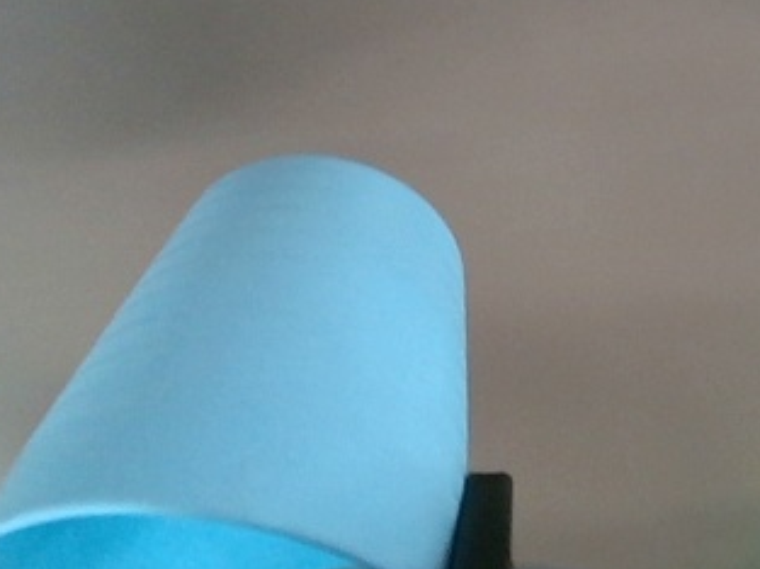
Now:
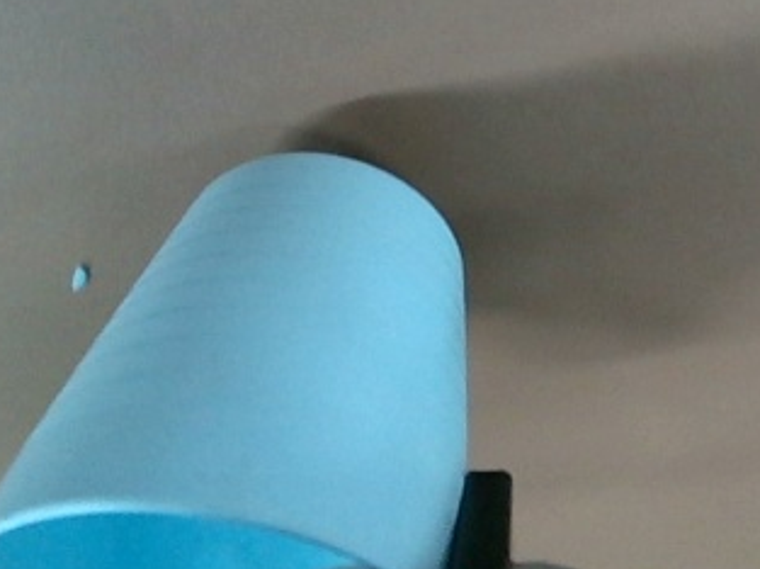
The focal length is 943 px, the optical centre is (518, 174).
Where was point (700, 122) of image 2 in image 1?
[90, 46]
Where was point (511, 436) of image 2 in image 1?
[60, 226]
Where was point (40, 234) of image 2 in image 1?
out of view
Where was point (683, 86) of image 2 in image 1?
[73, 26]
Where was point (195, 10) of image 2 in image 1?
out of view
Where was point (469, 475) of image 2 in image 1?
on the gripper
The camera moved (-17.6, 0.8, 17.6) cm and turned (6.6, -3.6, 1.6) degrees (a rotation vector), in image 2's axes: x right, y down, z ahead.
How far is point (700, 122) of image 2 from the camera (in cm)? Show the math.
Same point in image 1: (90, 46)
Lens distortion: small
Corrected for the turn = (90, 46) rotated by (-6.6, 3.6, -1.6) degrees = (161, 168)
Shift in x = 161 - 700 = -539 px
Pixels from centre = 161 - 518 = -357 px
Depth = (focal length * move right - pixels from centre * move ahead) / shift = (943 * (-17.6) - (-357) * 17.6) / (-539) = (-16596.8 - (-6283.2)) / (-539) = -10313.6 / (-539) = 19.1 cm
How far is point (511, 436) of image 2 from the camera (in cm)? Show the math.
Same point in image 1: (60, 226)
Lens distortion: small
Corrected for the turn = (60, 226) rotated by (-6.6, 3.6, -1.6) degrees = (129, 345)
Shift in x = 129 - 511 = -382 px
Pixels from centre = 129 - 518 = -389 px
Depth = (focal length * move right - pixels from centre * move ahead) / shift = (943 * (-17.6) - (-389) * 17.6) / (-382) = (-16596.8 - (-6846.4)) / (-382) = -9750.4 / (-382) = 25.5 cm
